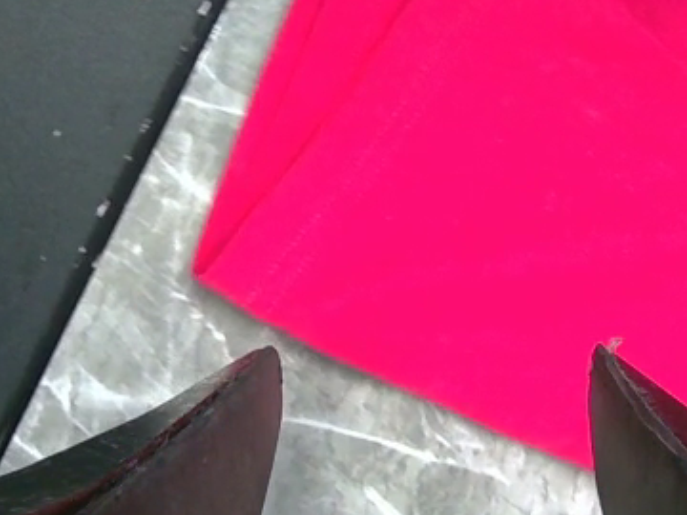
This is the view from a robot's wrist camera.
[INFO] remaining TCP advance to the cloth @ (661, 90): 13.2 cm
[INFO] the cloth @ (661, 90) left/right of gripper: right
